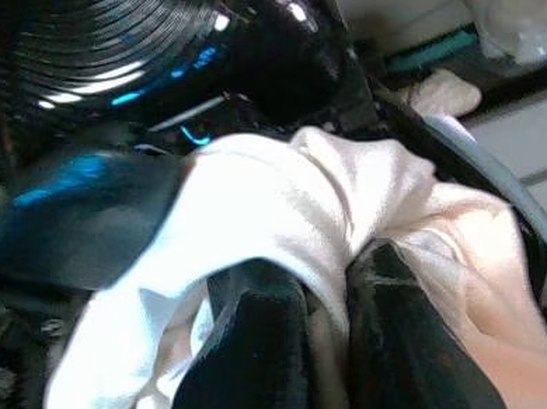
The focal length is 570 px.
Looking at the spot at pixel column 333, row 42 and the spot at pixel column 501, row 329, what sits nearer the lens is the spot at pixel column 501, row 329.
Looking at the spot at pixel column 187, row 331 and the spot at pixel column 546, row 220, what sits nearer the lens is the spot at pixel column 187, row 331.
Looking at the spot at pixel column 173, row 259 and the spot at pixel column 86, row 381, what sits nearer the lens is the spot at pixel column 173, row 259.
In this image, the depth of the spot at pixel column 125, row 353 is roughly 10.8 centimeters.
